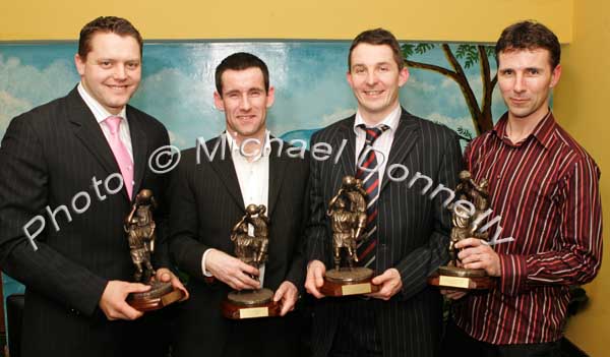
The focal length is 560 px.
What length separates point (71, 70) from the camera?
346cm

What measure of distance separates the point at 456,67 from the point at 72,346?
2756 millimetres

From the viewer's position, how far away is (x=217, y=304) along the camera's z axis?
2471 millimetres

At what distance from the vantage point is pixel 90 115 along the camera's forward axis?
2316 millimetres

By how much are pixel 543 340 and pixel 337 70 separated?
2002 millimetres

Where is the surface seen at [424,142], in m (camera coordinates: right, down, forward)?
(0.53, -0.16, 2.45)

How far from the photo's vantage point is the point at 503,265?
2.25m

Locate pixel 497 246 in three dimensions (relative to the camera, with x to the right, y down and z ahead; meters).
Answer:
(0.84, 0.30, 2.41)

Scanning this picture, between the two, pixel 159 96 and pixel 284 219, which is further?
pixel 159 96

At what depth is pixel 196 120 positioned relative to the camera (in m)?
3.56

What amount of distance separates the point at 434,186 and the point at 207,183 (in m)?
1.00

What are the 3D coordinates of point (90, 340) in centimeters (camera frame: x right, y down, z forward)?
(-88, 67, 229)

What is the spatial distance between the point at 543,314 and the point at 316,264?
3.21ft

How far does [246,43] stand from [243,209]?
4.82 feet

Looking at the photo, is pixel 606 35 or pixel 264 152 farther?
pixel 606 35

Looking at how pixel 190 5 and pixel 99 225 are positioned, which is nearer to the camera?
pixel 99 225

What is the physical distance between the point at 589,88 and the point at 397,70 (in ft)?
4.93

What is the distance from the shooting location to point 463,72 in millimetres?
3635

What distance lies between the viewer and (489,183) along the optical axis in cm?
245

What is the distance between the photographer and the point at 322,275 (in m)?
2.38

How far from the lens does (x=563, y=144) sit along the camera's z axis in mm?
2293
